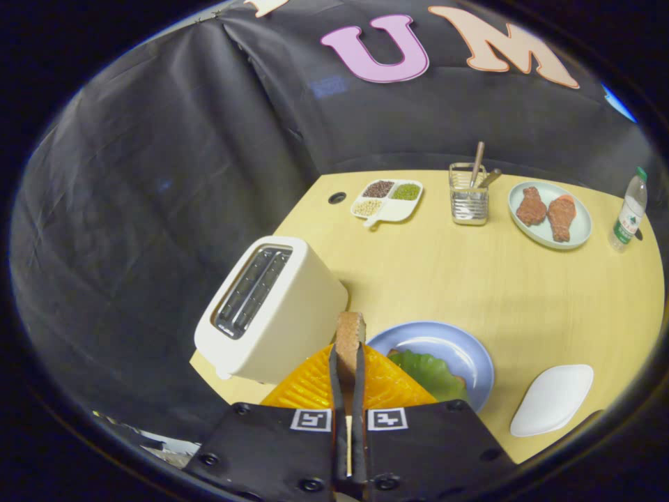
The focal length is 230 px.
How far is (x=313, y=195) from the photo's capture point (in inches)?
28.69

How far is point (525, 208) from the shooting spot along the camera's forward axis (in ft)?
1.11

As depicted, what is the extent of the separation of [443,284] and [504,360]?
0.18 m

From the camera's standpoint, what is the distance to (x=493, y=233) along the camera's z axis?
361mm

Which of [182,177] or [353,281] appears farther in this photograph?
[182,177]

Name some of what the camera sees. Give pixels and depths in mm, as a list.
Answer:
- table (511, 293): 276 mm
- blue plate (449, 343): 263 mm

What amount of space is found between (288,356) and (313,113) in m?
0.84

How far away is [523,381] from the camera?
17.8 cm

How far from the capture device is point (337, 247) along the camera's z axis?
0.50m

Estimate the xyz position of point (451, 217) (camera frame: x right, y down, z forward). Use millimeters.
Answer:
(244, -82, 430)

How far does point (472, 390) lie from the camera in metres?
0.20

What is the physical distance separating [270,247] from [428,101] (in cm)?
61.8

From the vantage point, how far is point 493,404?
0.585 ft

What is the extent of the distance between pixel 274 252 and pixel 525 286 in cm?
39.7

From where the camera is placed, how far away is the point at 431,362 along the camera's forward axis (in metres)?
0.24

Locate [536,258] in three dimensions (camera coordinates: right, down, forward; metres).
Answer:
(0.354, 0.010, 0.285)

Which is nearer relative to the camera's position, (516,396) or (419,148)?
(516,396)

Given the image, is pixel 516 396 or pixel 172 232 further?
pixel 172 232
